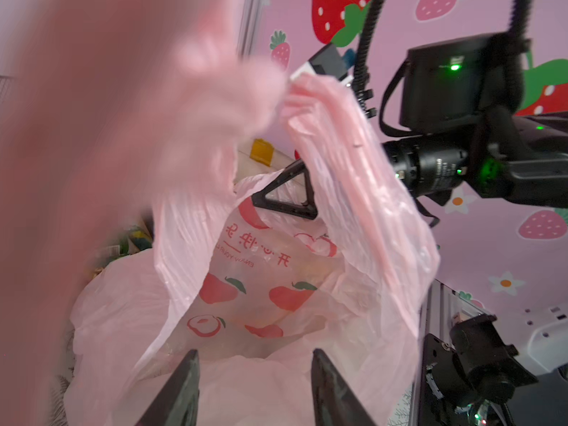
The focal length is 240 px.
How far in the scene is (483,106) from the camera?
0.224m

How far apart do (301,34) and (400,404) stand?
0.781 m

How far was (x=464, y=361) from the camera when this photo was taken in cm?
38.2

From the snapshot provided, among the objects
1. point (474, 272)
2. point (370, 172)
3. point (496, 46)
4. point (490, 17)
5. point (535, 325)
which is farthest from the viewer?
point (474, 272)

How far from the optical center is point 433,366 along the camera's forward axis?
1.466 feet

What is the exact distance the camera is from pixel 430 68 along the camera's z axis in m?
0.219

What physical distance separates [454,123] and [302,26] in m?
0.575

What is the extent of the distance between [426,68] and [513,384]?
39.3 cm

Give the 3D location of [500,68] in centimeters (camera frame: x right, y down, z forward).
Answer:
(16.5, -10.3, 21.2)

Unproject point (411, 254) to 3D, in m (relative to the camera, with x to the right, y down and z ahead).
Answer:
(0.058, 0.018, 0.119)

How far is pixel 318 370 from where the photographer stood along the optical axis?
81 millimetres

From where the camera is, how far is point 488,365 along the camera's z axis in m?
0.357

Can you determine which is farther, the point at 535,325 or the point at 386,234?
the point at 535,325

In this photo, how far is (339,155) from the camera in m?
0.115

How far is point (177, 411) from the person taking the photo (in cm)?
6.1

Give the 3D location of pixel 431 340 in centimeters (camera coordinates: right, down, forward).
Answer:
(29.5, 24.2, 51.5)

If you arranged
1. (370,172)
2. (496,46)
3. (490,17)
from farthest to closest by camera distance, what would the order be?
(490,17)
(496,46)
(370,172)

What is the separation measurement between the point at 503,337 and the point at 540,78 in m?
0.436

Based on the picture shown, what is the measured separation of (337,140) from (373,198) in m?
0.030

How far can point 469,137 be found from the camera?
242mm

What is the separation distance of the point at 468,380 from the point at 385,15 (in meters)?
0.659

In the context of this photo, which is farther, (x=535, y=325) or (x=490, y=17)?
(x=490, y=17)
